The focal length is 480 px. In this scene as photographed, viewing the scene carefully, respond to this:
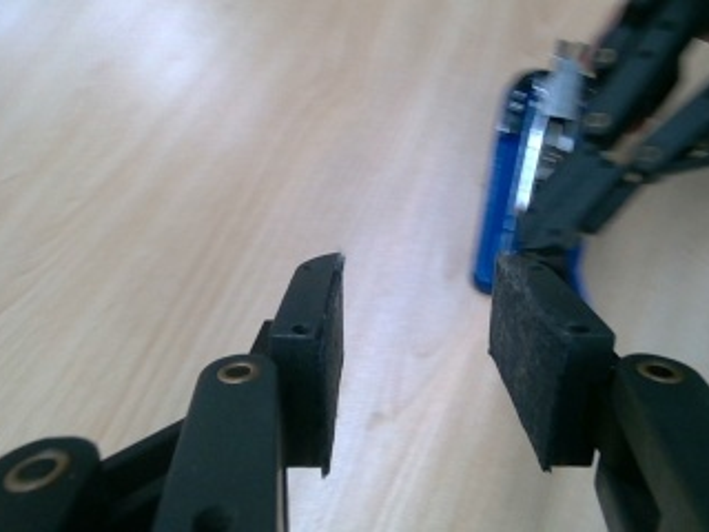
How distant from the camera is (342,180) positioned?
0.904 ft

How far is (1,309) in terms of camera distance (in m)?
0.278

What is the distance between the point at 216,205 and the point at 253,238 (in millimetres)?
34

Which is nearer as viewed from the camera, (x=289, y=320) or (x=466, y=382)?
(x=289, y=320)

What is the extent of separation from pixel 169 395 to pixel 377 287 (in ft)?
0.389

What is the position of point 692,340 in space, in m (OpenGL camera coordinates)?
(0.156, -0.034, -0.216)

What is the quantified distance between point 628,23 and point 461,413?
16.8 cm

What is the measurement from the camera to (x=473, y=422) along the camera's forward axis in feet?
0.714

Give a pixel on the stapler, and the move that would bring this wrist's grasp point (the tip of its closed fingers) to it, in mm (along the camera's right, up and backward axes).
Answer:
[504,189], offset (63, 47, -130)

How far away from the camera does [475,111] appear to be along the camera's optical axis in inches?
10.98

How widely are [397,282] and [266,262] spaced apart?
0.237 feet

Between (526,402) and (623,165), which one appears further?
(623,165)

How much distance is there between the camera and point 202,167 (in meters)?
0.294

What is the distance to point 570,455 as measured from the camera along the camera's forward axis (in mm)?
76

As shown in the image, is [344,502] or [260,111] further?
[260,111]

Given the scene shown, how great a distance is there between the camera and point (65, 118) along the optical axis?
1.070 feet

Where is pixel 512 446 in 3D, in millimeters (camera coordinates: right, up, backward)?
(71, -80, -211)

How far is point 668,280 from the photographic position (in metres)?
0.227
